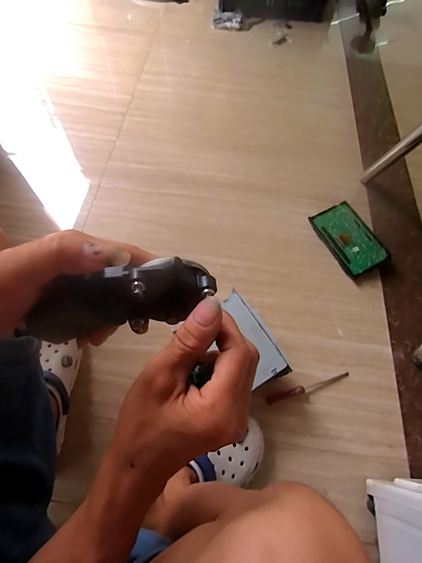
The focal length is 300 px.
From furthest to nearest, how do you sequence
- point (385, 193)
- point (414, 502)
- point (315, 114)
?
point (315, 114) → point (385, 193) → point (414, 502)

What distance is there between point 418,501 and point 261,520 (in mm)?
411

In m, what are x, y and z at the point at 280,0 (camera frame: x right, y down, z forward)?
(0.291, -1.183, 1.280)

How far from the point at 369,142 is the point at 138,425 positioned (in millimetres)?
1156

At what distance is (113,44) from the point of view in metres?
1.221

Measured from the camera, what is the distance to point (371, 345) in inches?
26.86

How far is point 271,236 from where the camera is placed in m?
0.825

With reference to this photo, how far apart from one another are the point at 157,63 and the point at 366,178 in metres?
0.884

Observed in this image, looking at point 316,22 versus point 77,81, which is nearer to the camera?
point 77,81

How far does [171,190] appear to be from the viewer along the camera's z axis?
34.62 inches

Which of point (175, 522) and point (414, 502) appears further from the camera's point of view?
point (414, 502)

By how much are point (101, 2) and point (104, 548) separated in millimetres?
1911

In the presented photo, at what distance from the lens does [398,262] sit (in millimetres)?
787

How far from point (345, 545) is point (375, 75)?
4.658 ft

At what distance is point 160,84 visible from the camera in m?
1.096

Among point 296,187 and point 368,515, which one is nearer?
point 368,515

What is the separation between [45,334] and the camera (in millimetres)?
241

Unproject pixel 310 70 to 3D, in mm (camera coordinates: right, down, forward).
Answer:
(384, -810, 1169)

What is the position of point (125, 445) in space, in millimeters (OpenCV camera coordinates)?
(-55, 106, 196)

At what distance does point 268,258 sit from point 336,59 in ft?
3.017

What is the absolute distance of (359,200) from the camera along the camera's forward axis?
89.1 centimetres

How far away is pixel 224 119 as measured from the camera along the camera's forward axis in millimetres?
1058

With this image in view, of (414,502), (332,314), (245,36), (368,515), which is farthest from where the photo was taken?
(245,36)
